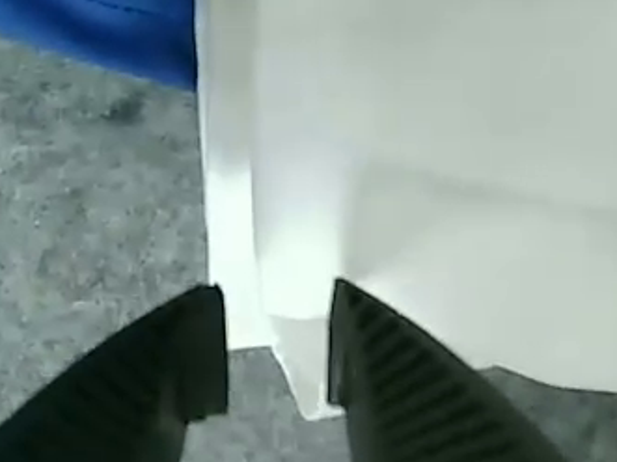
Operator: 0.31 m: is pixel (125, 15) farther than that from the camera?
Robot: no
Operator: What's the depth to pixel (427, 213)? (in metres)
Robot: The distance from the camera to pixel (427, 213) is 0.156 m.
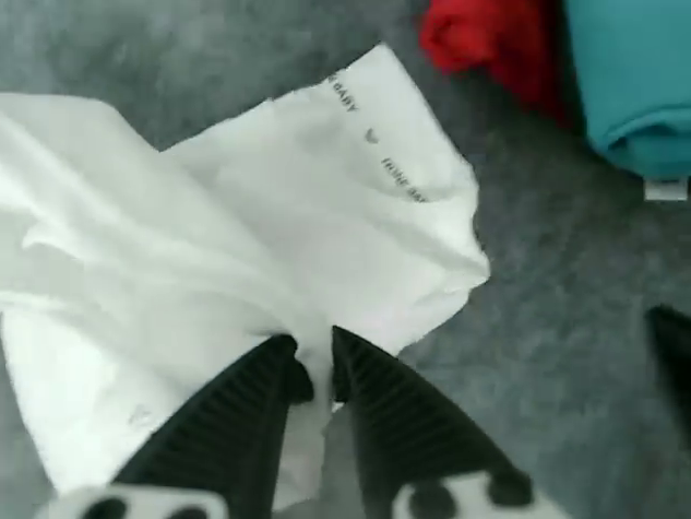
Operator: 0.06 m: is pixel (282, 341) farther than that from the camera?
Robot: yes
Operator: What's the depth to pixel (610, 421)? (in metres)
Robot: The distance from the camera to pixel (610, 421) is 0.209 m.
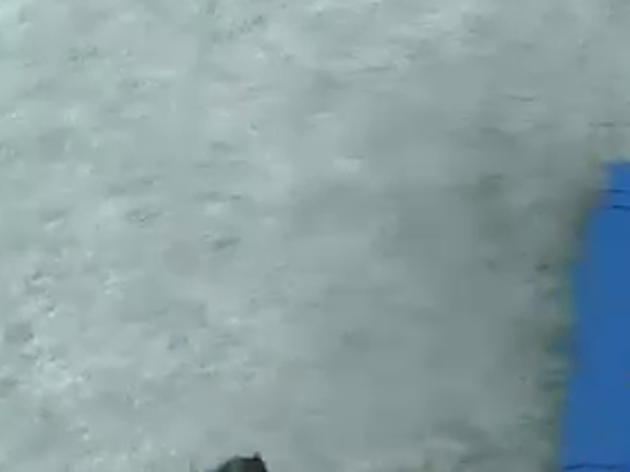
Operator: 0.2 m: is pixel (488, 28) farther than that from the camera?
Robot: yes
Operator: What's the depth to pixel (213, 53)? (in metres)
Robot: The distance from the camera to pixel (213, 53) is 0.361 m.
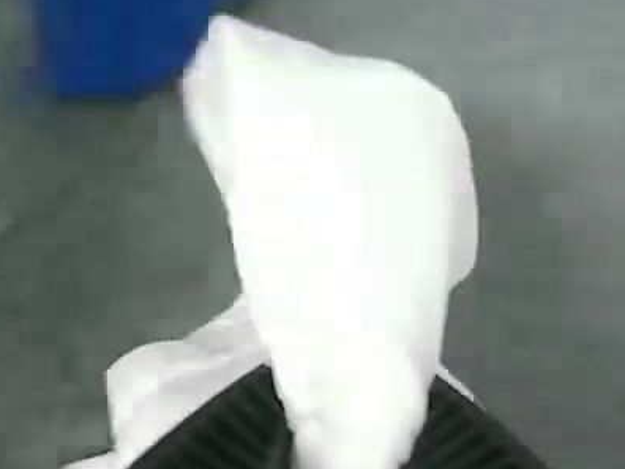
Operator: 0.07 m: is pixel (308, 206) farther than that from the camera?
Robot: yes
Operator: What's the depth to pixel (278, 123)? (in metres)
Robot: The distance from the camera to pixel (278, 123) is 0.124 m.
